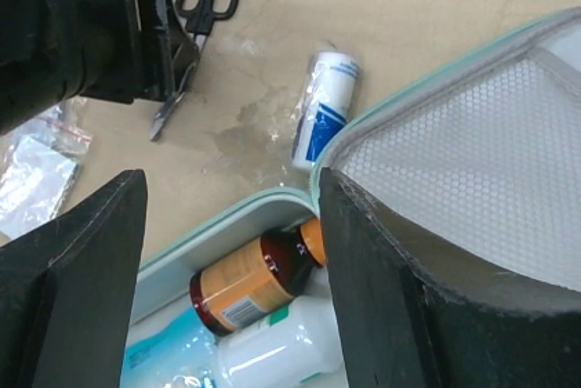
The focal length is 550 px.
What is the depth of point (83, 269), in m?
0.090
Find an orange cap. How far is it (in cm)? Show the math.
Pixel: (308, 231)
Edge pixels: (309, 221), (316, 261)
Apparent size = sqrt((316 - 309)^2 + (261 - 221)^2) = 41 px
Real size: about 2.5 cm
Depth = focal length * real size / apparent size = 550 * 2.5 / 41 = 33.5 cm
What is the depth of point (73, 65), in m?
0.307
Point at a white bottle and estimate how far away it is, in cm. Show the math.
Pixel: (293, 345)
Edge pixels: (266, 316), (297, 385)
Apparent size = sqrt((297 - 266)^2 + (385 - 316)^2) = 76 px
Real size: about 4.2 cm
Depth = focal length * real size / apparent size = 550 * 4.2 / 76 = 30.4 cm
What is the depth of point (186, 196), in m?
0.427
